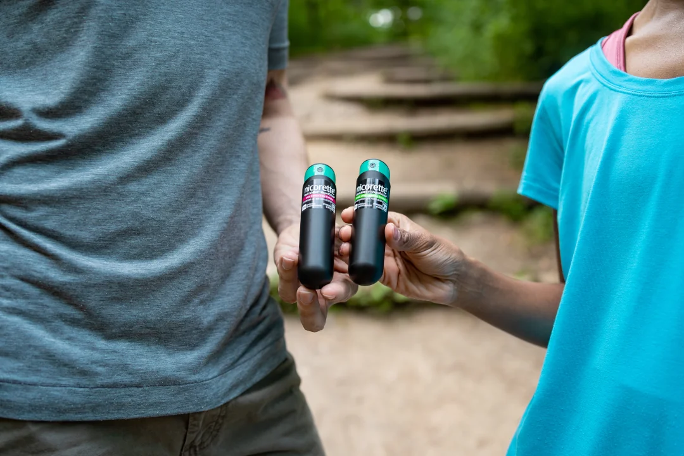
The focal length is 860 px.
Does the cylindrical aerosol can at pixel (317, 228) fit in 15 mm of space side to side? no
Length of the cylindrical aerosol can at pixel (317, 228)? 104 mm
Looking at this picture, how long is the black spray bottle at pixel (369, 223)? 101 mm
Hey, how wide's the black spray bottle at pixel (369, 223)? 26 mm
